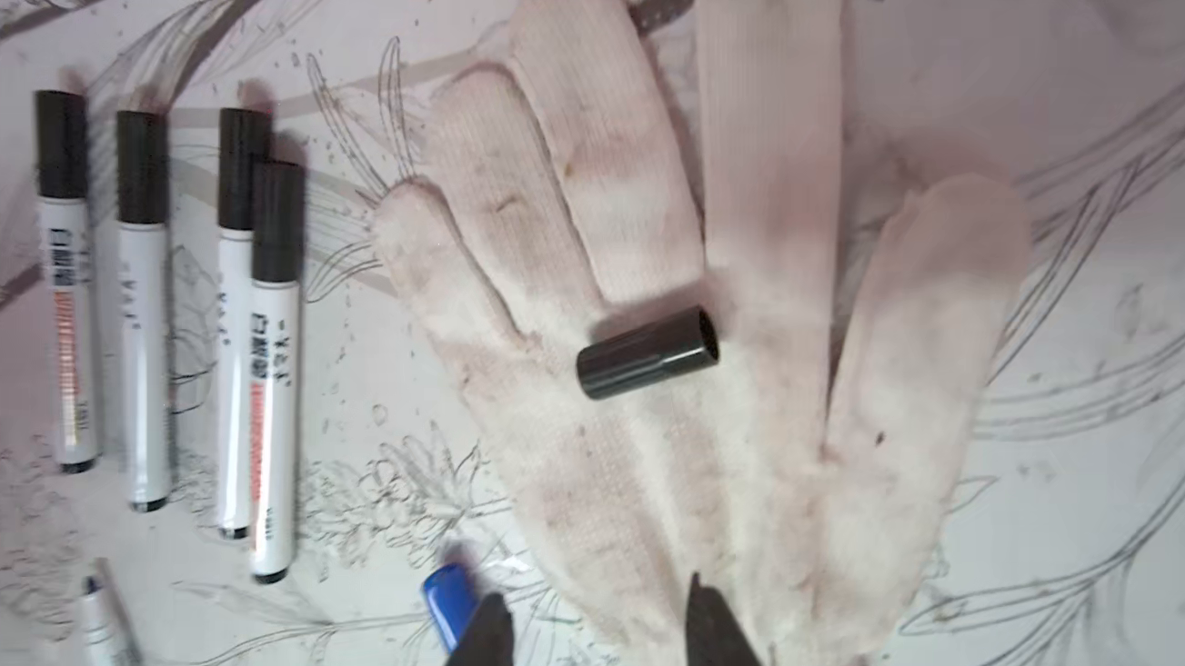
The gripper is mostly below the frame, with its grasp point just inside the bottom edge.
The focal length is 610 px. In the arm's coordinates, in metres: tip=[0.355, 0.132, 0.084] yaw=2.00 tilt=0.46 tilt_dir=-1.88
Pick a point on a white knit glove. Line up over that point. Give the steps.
White knit glove: pixel (760, 480)
Where the gripper would land: (691, 450)
Gap right in the picture ≈ 0.018 m
Gap up in the picture ≈ -0.005 m
Picture right, in the arm's axes = (cos(yaw), sin(yaw)) = (cos(2.00), sin(2.00)) = (-0.416, 0.909)
Picture up, in the arm's axes = (-sin(yaw), cos(yaw)) = (-0.909, -0.416)
Move = gap right × picture right + gap up × picture up = 0.018 × (-0.416, 0.909) + (-0.005) × (-0.909, -0.416) = (-0.003, 0.018) m
Goal = tip + move = (0.355, 0.132) + (-0.003, 0.018) = (0.352, 0.150) m
Length of the move = √((-0.003)² + 0.018²) = 0.018 m
Lined up to begin with (within 0.02 m)? 0.018 < 0.02, so yes
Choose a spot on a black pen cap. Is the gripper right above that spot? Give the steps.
Black pen cap: pixel (276, 176)
Where the gripper would land: (691, 450)
Gap right in the picture ≈ -0.128 m
Gap up in the picture ≈ 0.065 m
Picture right, in the arm's axes = (cos(yaw), sin(yaw)) = (cos(2.00), sin(2.00)) = (-0.416, 0.909)
Picture up, in the arm's axes = (-sin(yaw), cos(yaw)) = (-0.909, -0.416)
Move = gap right × picture right + gap up × picture up = -0.128 × (-0.416, 0.909) + 0.065 × (-0.909, -0.416) = (-0.006, -0.143) m
Goal = tip + move = (0.355, 0.132) + (-0.006, -0.143) = (0.349, -0.011) m
Length of the move = √((-0.006)² + (-0.143)²) = 0.143 m
Lined up (within 0.02 m)? 0.143 ≥ 0.02, so no
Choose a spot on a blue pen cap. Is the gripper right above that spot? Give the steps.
Blue pen cap: pixel (451, 597)
Where the gripper would land: (691, 450)
Gap right in the picture ≈ -0.076 m
Gap up in the picture ≈ -0.060 m
Picture right, in the arm's axes = (cos(yaw), sin(yaw)) = (cos(2.00), sin(2.00)) = (-0.416, 0.909)
Picture up, in the arm's axes = (-sin(yaw), cos(yaw)) = (-0.909, -0.416)
Move = gap right × picture right + gap up × picture up = -0.076 × (-0.416, 0.909) + (-0.060) × (-0.909, -0.416) = (0.086, -0.044) m
Goal = tip + move = (0.355, 0.132) + (0.086, -0.044) = (0.441, 0.088) m
Length of the move = √(0.086² + (-0.044)²) = 0.097 m
Lined up (within 0.02 m)? 0.097 ≥ 0.02, so no
